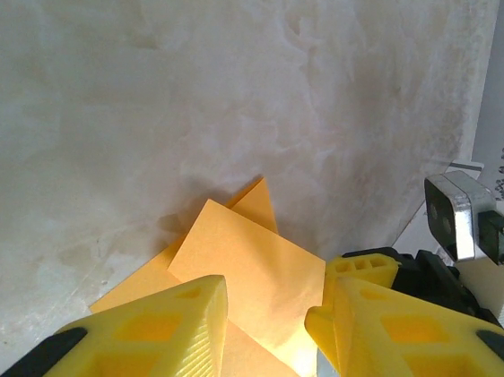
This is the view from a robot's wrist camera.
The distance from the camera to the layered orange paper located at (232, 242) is sixteen centimetres.
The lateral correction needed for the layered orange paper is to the left.
